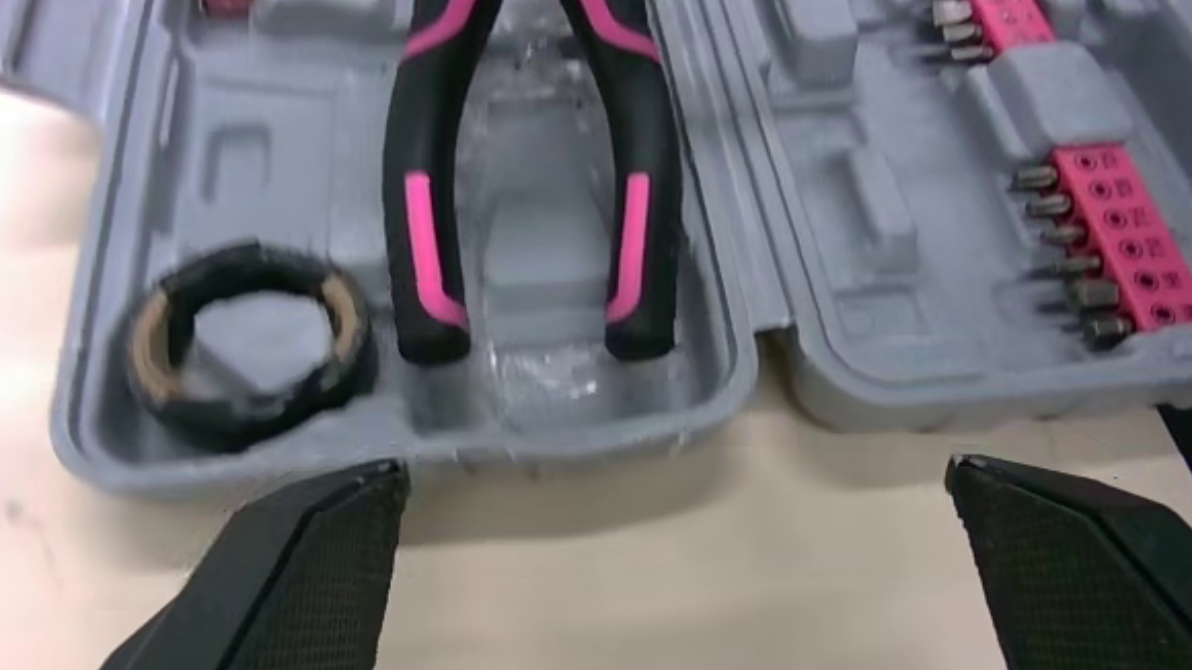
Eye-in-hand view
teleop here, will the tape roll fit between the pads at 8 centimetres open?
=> yes
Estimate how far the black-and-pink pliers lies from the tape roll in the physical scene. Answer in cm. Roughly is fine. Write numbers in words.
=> five centimetres
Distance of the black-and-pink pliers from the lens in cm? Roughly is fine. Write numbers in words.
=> fourteen centimetres
